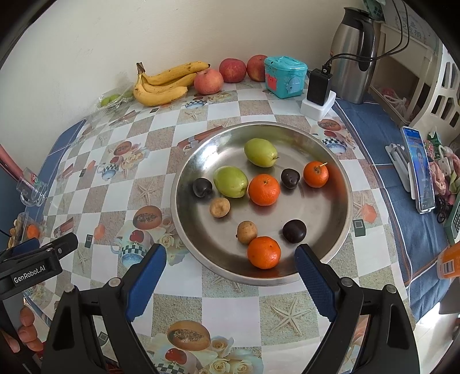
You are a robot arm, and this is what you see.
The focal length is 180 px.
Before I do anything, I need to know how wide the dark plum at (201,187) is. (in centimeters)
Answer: 2.7 centimetres
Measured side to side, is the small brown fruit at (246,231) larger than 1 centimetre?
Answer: yep
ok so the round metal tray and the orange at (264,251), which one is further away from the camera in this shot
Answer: the round metal tray
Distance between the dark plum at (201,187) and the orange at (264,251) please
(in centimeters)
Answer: 11.7 centimetres
